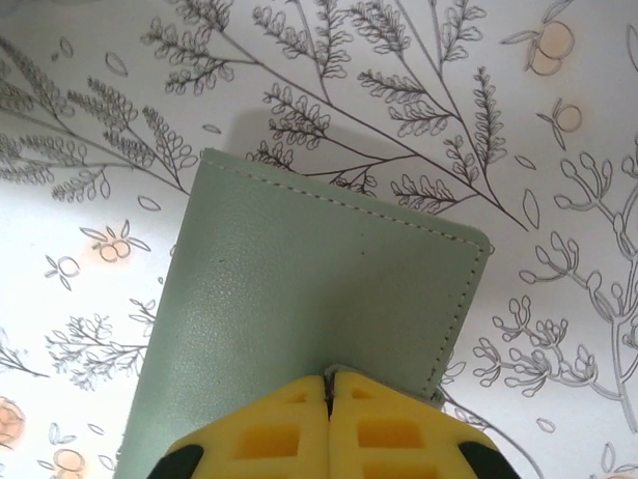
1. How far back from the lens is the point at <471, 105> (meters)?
0.107 m.
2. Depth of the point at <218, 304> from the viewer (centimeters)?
9.5 cm.
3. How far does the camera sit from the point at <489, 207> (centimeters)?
11.3 cm.
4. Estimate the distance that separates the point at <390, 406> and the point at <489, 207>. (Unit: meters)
0.066 m.
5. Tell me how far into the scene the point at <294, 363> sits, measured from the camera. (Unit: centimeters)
9.6 cm.
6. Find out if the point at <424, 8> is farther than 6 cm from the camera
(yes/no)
Yes.
